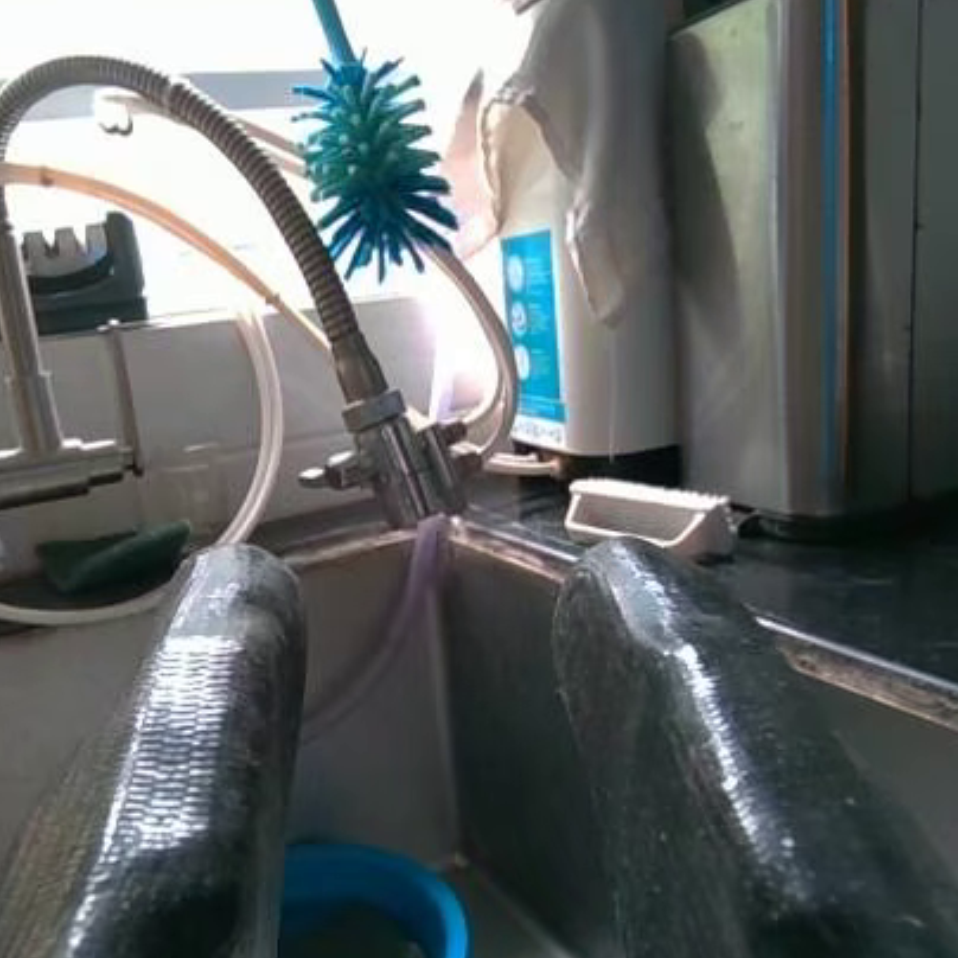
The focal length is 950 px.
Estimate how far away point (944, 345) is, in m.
0.412
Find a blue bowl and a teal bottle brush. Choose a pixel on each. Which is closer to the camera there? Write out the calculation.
Blue bowl: pixel (326, 873), depth ≈ 53.6 cm
Teal bottle brush: pixel (368, 162), depth ≈ 38.2 cm
Comparison: 38.2 < 53.6
Answer: teal bottle brush
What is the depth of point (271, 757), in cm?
6.9
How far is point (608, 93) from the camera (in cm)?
45.2
